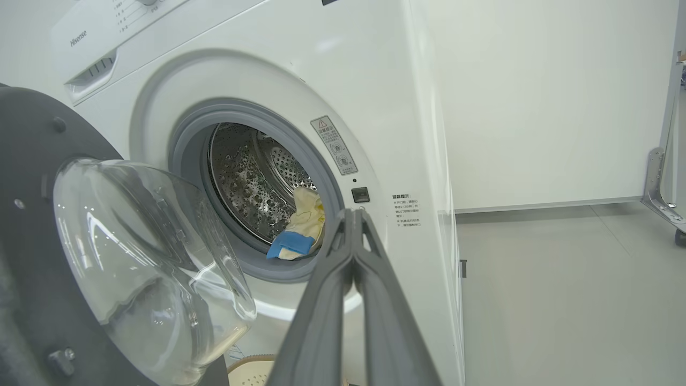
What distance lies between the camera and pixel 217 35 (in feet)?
0.974

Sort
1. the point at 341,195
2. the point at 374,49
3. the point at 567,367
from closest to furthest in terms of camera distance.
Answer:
the point at 374,49, the point at 341,195, the point at 567,367

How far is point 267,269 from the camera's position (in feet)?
1.533

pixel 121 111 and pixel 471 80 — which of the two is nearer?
pixel 121 111

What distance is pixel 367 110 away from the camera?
0.269 m

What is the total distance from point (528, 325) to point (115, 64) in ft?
2.940

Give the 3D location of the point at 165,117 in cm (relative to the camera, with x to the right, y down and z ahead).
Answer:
(-25.2, -10.6, 37.9)

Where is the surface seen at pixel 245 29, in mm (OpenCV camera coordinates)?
(-101, -171, 279)

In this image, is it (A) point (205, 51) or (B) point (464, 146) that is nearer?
(A) point (205, 51)

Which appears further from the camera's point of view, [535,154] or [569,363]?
[535,154]

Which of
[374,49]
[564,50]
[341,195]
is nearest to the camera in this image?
[374,49]

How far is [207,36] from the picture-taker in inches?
11.89

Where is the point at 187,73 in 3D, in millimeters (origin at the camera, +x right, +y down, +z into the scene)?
(-194, -150, 334)

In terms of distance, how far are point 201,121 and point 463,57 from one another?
0.678 metres

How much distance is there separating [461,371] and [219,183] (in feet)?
1.813

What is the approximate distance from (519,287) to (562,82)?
1.754 feet

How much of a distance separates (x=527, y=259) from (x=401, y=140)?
27.09 inches

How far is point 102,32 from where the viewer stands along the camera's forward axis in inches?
14.11

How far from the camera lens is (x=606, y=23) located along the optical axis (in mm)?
584

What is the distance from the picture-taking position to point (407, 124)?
0.860ft

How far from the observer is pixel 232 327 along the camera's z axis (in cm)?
30.4

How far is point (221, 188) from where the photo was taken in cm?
54.5

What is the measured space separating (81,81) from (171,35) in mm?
233
